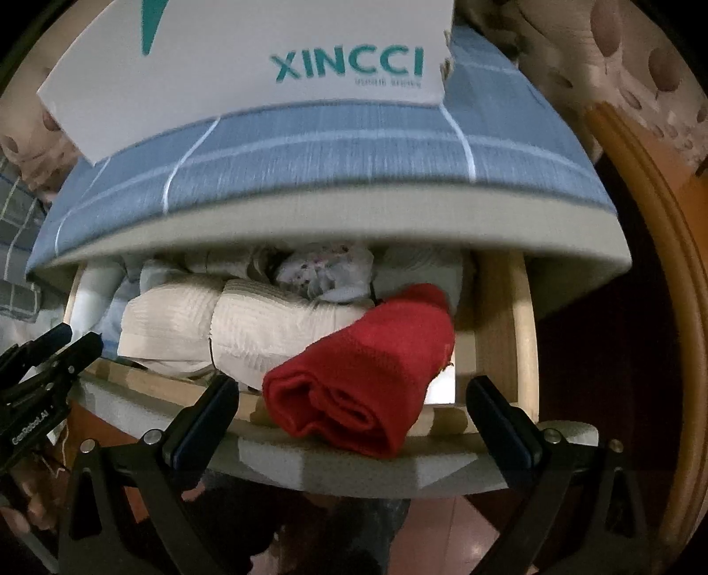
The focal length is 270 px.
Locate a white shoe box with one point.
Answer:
[248, 58]

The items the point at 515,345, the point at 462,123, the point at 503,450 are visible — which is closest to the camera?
the point at 503,450

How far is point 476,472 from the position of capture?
88 mm

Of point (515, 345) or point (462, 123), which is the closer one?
point (462, 123)

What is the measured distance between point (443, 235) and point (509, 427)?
0.217 feet

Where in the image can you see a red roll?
(367, 376)

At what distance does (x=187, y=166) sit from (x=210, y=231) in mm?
38

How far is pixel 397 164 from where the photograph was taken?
0.286 ft

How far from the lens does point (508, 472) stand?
0.064 m

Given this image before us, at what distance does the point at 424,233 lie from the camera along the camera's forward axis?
0.084 m

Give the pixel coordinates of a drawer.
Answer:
[336, 469]

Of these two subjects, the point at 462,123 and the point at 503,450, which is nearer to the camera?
the point at 503,450

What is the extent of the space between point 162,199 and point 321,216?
0.246 ft

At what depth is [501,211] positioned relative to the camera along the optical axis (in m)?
0.084

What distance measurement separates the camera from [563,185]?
8.2cm

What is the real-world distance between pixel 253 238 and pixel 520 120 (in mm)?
139

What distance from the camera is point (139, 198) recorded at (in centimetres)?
9.4

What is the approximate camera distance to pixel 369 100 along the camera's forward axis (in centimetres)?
10.7

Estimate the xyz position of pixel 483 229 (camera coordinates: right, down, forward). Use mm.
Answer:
(44, -24, 83)

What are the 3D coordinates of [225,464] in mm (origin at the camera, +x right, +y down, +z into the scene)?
(-55, 71, 94)
